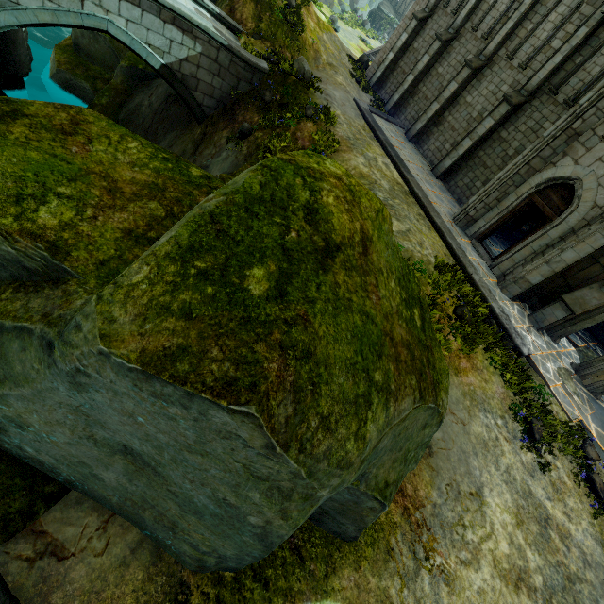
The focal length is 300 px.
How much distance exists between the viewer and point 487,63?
15.3 meters

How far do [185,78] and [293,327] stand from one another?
596 inches

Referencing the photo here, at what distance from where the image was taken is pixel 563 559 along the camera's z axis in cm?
647

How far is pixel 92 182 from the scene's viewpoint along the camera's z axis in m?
3.72

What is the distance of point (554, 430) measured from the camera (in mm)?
8414

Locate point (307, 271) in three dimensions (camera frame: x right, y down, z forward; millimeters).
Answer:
(47, -278, 2740)

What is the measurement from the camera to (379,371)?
10.2 ft

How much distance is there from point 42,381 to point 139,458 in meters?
1.14

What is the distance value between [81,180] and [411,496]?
7.14 meters

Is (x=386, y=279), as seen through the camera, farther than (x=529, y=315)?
No

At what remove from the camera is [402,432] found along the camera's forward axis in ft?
12.7

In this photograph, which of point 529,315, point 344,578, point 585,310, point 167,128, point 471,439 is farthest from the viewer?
point 167,128

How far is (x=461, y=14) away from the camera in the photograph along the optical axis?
16.5 meters

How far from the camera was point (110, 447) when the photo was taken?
119 inches

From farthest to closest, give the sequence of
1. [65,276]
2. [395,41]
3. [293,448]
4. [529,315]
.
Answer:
[395,41] > [529,315] > [65,276] > [293,448]

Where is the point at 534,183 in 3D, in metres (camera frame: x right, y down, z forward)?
(8.98, -4.57, 11.66)

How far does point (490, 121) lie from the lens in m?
14.6

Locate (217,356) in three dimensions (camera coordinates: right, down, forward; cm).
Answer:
(-63, 40, 224)

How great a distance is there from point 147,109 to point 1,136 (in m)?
16.0

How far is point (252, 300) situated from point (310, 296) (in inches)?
19.9

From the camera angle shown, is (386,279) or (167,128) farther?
(167,128)

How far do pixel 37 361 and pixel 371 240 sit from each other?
11.5ft

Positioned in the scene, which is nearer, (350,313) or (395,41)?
(350,313)
